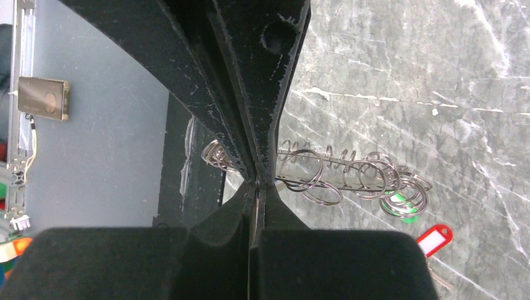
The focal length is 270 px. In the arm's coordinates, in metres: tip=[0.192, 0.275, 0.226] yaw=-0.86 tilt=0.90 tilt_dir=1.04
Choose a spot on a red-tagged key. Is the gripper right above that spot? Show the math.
Red-tagged key: at (437, 237)
Going straight down, the gripper lands at: (329, 158)
Error right in the image ≈ 0.123 m
Error up in the image ≈ -0.086 m
Image right, in the arm's axes = (cos(yaw), sin(yaw)) = (cos(-0.86), sin(-0.86)) = (0.652, -0.758)
Image up, in the arm's axes = (-sin(yaw), cos(yaw)) = (0.758, 0.652)
Move = error right · image right + error up · image up = 0.123 · (0.652, -0.758) + (-0.086) · (0.758, 0.652) = (0.015, -0.149) m
Goal = tip + move = (0.192, 0.275) + (0.015, -0.149) = (0.207, 0.126) m
Length of the move = √(0.015² + (-0.149)²) = 0.150 m
Lined up (within 0.02 m)? 0.150 ≥ 0.02, so no
